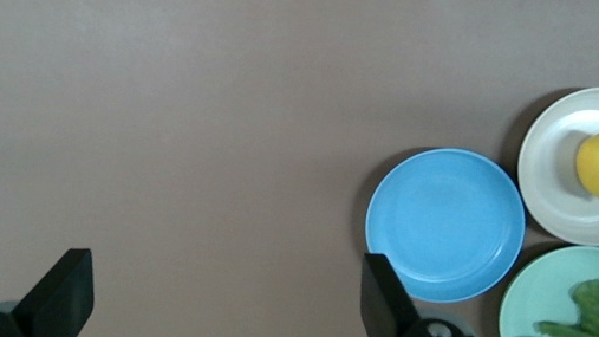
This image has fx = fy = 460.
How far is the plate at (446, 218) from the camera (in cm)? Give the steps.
Physical span ≈ 19.7 cm
Edges: (395, 167), (500, 279)
Apparent span = √((500 - 395)² + (279 - 167)²) = 154 px
Depth = focal length · physical span / apparent span = 460 · 19.7 / 154 = 58.8 cm
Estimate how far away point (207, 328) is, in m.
0.612
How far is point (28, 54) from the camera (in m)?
0.595
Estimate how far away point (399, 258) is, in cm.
58.6
